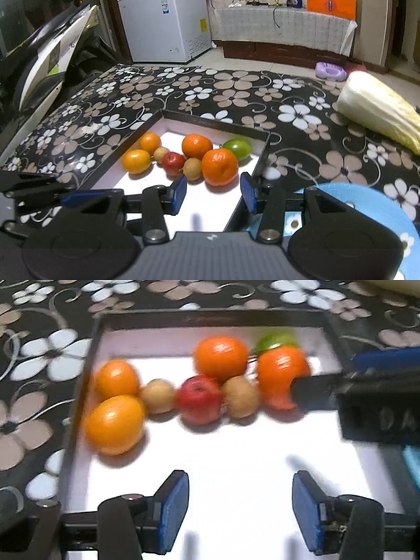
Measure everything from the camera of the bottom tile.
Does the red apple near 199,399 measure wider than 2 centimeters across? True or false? True.
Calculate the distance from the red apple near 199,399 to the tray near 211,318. 7.8 centimeters.
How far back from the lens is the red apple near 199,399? 23.4 centimeters.
